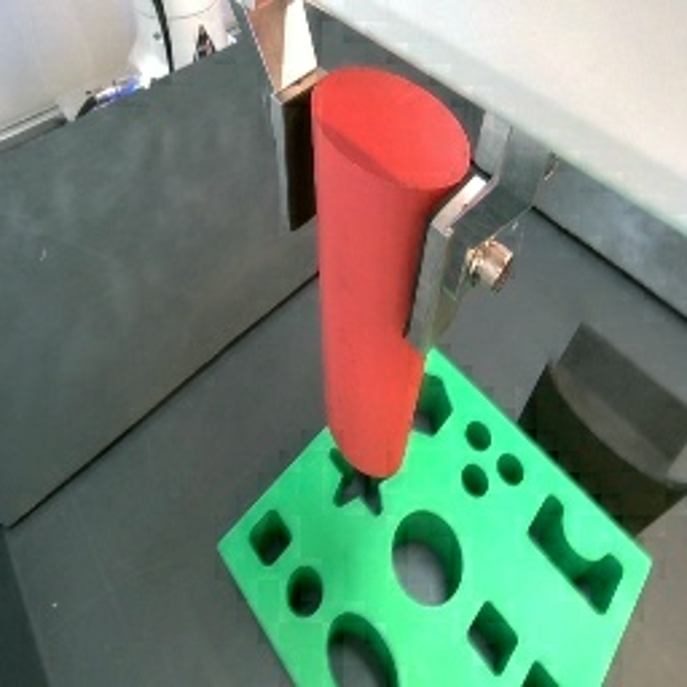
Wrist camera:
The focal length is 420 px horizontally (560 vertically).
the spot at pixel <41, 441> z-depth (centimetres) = 36.8
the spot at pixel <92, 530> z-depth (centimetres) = 36.4
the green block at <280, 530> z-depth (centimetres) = 34.4
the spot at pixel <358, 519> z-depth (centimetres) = 31.9
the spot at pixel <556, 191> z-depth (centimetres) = 58.3
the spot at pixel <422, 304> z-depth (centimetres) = 13.6
